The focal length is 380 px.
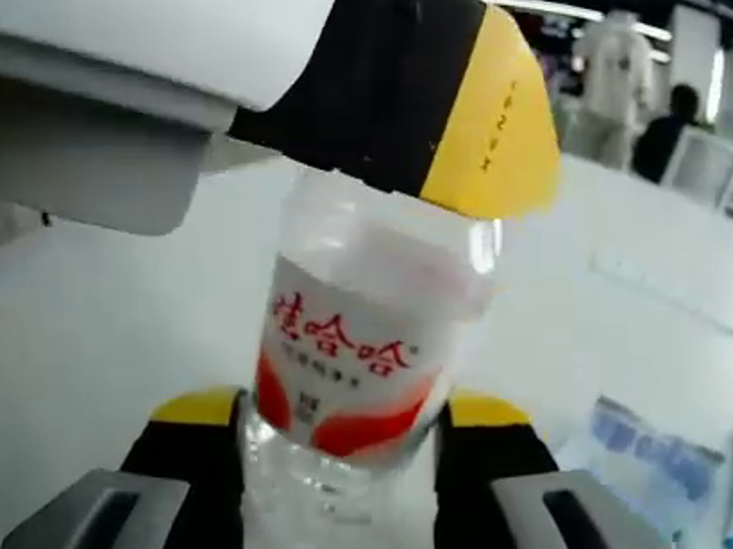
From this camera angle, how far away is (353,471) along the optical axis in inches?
3.60

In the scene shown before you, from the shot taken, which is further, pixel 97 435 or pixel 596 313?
pixel 596 313

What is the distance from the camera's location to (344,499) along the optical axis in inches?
3.78

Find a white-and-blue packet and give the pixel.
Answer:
(655, 451)

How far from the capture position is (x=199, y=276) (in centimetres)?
27.0

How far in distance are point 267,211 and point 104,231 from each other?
0.17 metres

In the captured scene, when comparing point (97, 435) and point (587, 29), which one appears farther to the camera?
point (587, 29)

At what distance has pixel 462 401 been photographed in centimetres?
10.0

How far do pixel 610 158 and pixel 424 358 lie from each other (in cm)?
268.6

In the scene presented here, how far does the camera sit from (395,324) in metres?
0.07

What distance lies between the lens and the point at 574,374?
0.22m

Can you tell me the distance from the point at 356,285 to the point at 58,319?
0.810ft

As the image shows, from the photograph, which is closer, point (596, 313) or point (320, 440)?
point (320, 440)

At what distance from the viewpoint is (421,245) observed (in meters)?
0.07

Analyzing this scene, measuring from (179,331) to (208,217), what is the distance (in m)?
0.17

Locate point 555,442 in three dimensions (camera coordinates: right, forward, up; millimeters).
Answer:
(103, 174, -94)

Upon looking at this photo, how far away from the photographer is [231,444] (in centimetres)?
7.8

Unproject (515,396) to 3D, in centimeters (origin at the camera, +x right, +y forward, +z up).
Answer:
(8.8, 20.4, -7.3)
